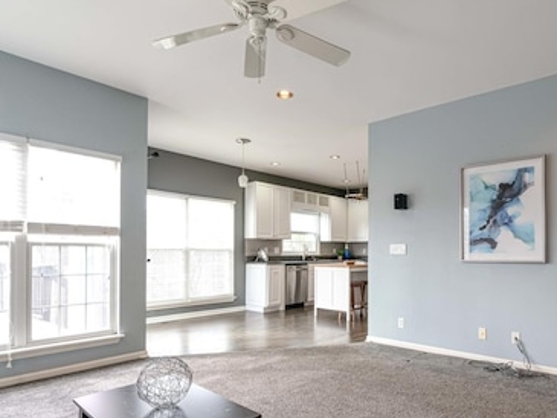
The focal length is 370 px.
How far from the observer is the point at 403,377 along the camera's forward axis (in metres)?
2.98

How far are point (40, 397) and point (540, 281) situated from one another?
13.9 feet

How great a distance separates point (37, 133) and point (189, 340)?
106 inches

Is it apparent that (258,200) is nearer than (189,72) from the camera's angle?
No

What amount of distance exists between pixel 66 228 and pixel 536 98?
449 cm

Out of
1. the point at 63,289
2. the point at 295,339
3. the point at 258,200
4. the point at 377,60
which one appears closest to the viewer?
the point at 377,60

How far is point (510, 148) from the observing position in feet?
10.8

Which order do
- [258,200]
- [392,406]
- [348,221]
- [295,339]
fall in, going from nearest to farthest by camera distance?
[392,406], [295,339], [258,200], [348,221]

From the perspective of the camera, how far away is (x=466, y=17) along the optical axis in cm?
244

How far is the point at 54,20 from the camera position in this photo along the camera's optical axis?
118 inches

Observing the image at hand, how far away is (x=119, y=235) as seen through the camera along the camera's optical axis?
4012mm

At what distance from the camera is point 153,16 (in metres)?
2.81

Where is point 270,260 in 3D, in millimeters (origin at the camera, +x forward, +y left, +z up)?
(7671, 71, -1092)

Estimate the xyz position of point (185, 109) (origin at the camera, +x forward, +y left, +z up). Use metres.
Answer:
(4.52, 0.97, 1.09)

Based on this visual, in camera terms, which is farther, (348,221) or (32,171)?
(348,221)

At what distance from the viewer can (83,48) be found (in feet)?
11.0

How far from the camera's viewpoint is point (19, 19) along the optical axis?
9.92 ft

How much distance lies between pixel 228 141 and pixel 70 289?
113 inches

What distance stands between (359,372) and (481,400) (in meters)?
1.09

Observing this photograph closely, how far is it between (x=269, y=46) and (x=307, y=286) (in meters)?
5.38

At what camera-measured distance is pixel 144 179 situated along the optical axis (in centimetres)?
419

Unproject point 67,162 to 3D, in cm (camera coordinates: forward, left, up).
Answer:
(381, 185, 39)
